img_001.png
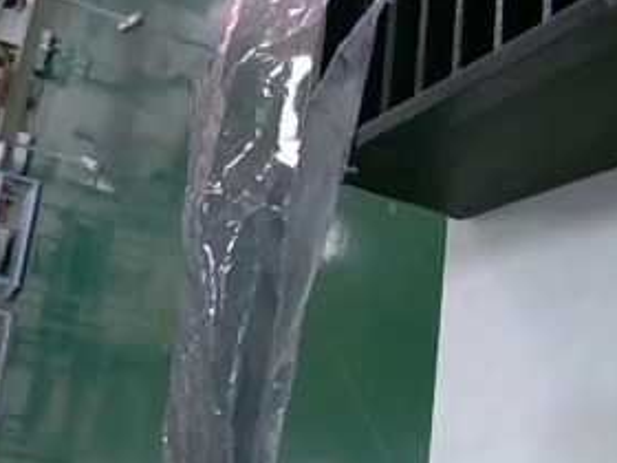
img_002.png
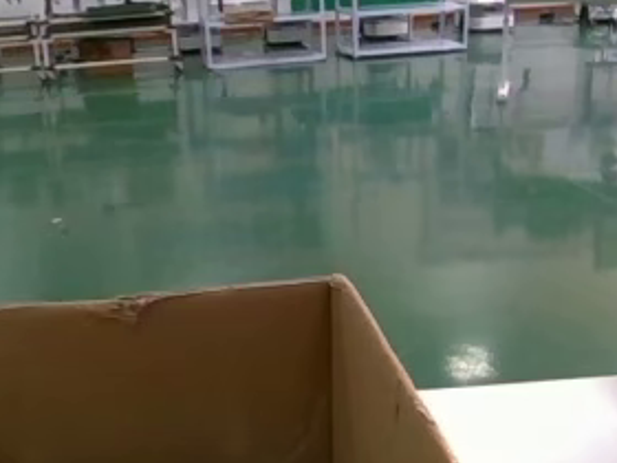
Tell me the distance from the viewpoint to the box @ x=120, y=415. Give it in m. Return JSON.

{"estimate_m": 0.45}

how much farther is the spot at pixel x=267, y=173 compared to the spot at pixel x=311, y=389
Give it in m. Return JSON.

{"estimate_m": 3.56}

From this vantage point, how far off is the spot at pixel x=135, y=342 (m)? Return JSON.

{"estimate_m": 0.44}

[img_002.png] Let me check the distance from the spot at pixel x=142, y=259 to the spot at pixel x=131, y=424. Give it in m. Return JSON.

{"estimate_m": 2.69}

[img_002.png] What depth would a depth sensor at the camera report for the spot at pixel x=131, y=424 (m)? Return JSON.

{"estimate_m": 0.46}

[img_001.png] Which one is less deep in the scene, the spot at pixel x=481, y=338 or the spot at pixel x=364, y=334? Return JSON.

{"estimate": "spot at pixel x=481, y=338"}

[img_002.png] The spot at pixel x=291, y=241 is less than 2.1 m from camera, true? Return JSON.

{"estimate": false}

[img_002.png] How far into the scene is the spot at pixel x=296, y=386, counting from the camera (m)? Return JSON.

{"estimate_m": 0.46}

